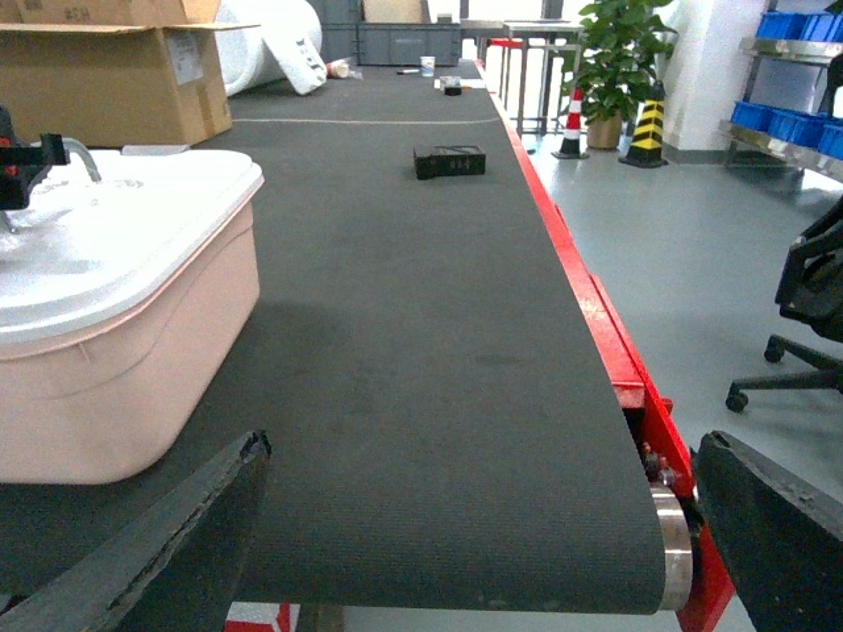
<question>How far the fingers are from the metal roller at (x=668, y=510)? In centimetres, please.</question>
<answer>Something like 31.9 cm.</answer>
